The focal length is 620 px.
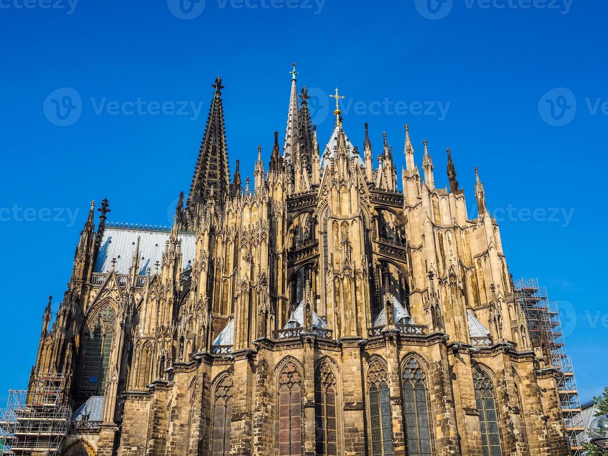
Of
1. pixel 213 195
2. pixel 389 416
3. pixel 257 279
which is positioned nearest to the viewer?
pixel 389 416

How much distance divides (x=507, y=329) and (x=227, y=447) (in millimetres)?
18433

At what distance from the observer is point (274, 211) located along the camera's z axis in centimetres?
4384

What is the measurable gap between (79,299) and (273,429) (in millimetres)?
27658

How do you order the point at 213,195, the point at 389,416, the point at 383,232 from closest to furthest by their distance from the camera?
the point at 389,416 < the point at 383,232 < the point at 213,195

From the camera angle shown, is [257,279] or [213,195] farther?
[213,195]

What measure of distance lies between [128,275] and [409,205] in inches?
1072

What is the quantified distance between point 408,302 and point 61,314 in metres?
28.0

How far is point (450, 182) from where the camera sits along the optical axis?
46312mm

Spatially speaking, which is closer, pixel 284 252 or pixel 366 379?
pixel 366 379

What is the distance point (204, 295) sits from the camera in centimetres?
4034

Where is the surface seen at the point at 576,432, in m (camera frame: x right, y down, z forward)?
(23.83, 17.83, 54.28)

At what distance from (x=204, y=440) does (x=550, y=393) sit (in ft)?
70.2

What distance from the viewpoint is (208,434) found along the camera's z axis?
115 ft

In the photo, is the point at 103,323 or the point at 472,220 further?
the point at 103,323

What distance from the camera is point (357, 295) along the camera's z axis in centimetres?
3681

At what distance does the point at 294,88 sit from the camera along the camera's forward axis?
75688 millimetres

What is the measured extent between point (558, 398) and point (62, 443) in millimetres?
34739

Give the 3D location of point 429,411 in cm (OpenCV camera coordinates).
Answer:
(683, 995, 3375)

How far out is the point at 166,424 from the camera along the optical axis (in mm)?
39125

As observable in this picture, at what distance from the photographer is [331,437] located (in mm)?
33000

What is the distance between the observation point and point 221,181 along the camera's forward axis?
77562 millimetres

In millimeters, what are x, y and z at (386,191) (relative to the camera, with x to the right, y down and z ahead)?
(6435, -2874, 48250)
